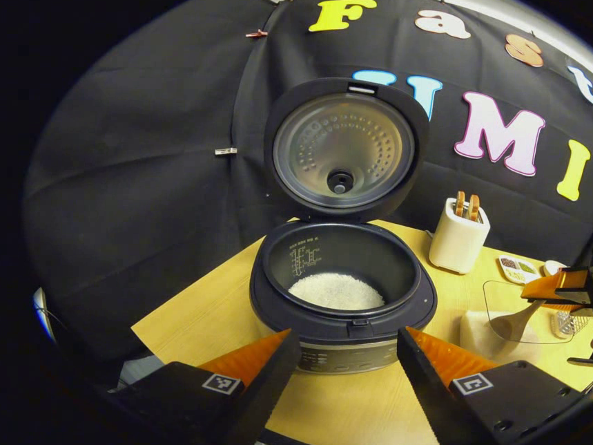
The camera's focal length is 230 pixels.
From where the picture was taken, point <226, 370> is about 8.4 centimetres away.
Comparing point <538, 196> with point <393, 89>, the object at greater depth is point <538, 196>.
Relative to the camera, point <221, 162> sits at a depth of 92.1 centimetres.
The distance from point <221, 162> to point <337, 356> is 94.5 centimetres.
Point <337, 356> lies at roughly 18.1 centimetres from the camera.
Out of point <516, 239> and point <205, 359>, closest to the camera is point <205, 359>.
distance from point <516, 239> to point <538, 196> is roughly 21.9 centimetres
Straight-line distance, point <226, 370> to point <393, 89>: 32.5 centimetres.
